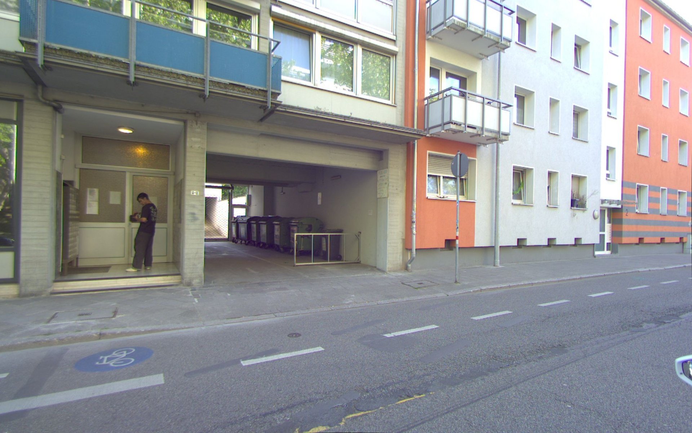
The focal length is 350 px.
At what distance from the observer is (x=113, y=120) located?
7518 mm

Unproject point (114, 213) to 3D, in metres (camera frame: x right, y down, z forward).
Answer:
(-5.86, -0.14, 8.87)

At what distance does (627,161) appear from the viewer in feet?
56.4

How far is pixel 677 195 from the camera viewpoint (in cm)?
2074

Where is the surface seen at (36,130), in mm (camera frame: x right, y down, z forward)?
(-5449, -1487, 6188)

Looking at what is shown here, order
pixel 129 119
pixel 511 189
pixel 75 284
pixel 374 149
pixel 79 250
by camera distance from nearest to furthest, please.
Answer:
pixel 75 284, pixel 129 119, pixel 79 250, pixel 374 149, pixel 511 189

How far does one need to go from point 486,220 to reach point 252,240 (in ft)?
36.9

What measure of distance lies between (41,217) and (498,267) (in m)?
11.3

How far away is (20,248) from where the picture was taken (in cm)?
609

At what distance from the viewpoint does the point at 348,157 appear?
10038mm

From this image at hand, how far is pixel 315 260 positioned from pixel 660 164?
20.0 metres

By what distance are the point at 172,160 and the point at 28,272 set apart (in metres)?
4.17

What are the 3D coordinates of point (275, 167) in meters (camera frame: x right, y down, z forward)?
(-2.82, -1.93, 13.73)

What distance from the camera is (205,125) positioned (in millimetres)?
8080

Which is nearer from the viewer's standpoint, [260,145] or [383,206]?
[260,145]

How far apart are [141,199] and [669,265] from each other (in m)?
18.2

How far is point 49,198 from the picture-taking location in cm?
642

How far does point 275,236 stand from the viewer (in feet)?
48.8

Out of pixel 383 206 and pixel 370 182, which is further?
pixel 370 182

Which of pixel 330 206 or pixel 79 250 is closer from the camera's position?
pixel 79 250

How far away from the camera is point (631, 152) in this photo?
17.3m

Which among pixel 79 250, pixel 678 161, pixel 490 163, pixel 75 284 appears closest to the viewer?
pixel 75 284

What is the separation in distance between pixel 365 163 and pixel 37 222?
24.3 ft
